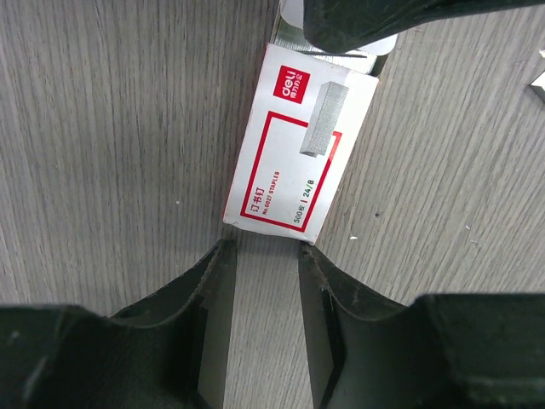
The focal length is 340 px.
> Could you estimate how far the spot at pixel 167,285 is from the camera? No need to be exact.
about 4 inches
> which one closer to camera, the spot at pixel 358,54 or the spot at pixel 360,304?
the spot at pixel 360,304
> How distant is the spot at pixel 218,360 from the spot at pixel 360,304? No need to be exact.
about 2 inches
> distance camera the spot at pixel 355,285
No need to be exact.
about 4 inches
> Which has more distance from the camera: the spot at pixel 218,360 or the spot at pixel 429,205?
the spot at pixel 429,205
